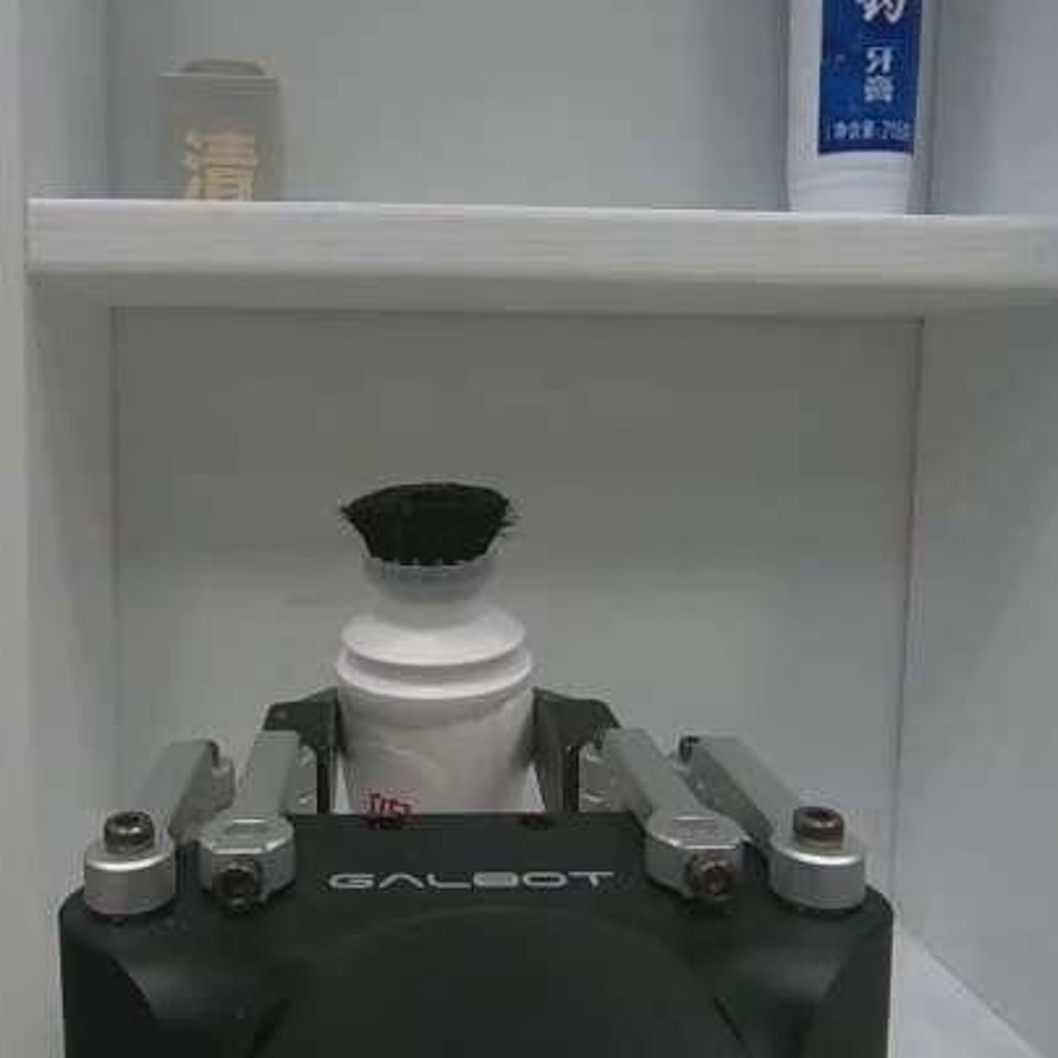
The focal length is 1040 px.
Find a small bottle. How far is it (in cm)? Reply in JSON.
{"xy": [436, 663], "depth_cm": 20.6}
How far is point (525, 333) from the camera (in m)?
0.339
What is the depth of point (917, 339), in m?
0.342
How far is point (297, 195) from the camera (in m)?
0.330
